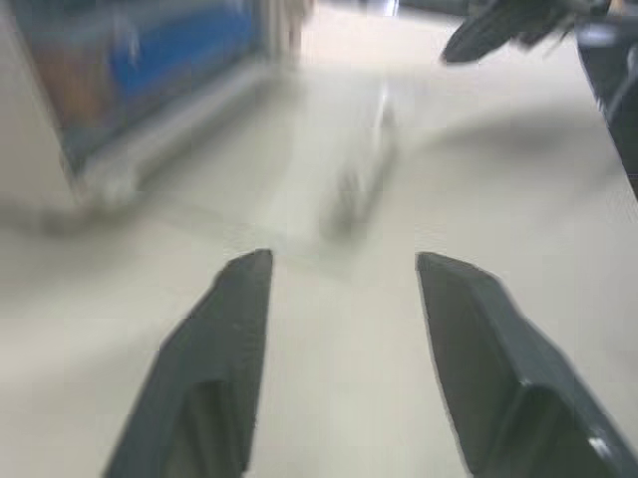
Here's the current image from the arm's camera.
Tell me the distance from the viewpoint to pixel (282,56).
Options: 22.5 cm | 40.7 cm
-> 40.7 cm
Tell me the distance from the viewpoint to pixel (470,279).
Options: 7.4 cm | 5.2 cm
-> 7.4 cm
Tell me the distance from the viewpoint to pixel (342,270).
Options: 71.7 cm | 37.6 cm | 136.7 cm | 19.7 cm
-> 19.7 cm
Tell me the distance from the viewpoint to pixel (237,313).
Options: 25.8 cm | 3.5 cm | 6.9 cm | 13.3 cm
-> 6.9 cm
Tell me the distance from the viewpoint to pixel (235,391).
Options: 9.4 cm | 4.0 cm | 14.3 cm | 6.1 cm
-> 6.1 cm
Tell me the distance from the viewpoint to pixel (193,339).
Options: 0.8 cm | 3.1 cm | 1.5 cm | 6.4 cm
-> 6.4 cm
